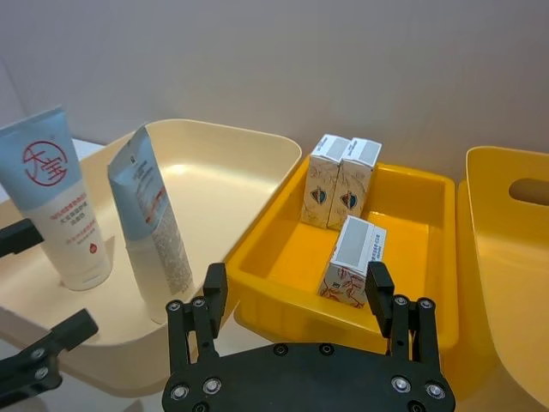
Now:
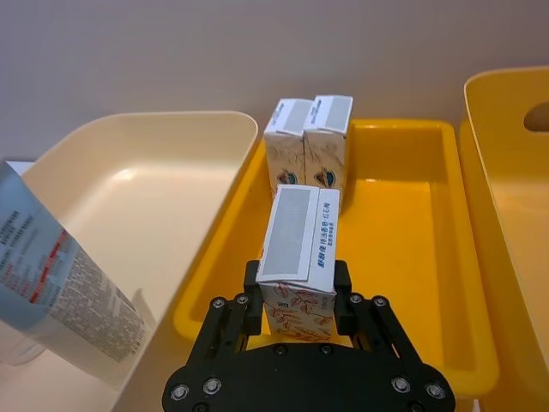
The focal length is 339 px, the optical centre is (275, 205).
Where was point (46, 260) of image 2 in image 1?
[154, 199]
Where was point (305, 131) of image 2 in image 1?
[343, 160]
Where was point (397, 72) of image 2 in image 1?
[418, 133]
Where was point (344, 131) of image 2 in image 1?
[372, 166]
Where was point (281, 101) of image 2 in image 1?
[325, 135]
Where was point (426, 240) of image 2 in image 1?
[419, 266]
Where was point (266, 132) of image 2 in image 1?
[312, 155]
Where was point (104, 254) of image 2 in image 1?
hidden
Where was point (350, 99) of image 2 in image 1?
[379, 144]
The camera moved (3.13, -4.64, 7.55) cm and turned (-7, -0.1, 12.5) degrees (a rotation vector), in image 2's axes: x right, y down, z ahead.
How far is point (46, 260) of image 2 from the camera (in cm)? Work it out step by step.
In image 1: (154, 199)
Lens distortion: small
Without the rotation = (154, 199) rotated by (7, 0.1, -12.5) degrees = (151, 184)
Shift in x = 151 − 46 = 105 px
Pixels from centre = 151 − 275 = -124 px
Depth = (focal length × move right − pixels from centre × move ahead) / shift = (339 × 3.13 − (-124) × 7.55) / 105 = (1061.07 − (-936.2)) / 105 = 1997.27 / 105 = 19.0 cm
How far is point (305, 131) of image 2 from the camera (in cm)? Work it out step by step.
In image 1: (343, 160)
Lens distortion: small
Without the rotation = (343, 160) rotated by (7, 0.1, -12.5) degrees = (329, 103)
Shift in y = 103 − 131 = -28 px
Pixels from centre = 103 − 205 = -102 px
Depth = (focal length × move down − pixels from centre × move ahead) / shift = (339 × (-4.64) − (-102) × 7.55) / (-28) = (-1572.96 − (-770.1)) / (-28) = -802.86 / (-28) = 28.7 cm
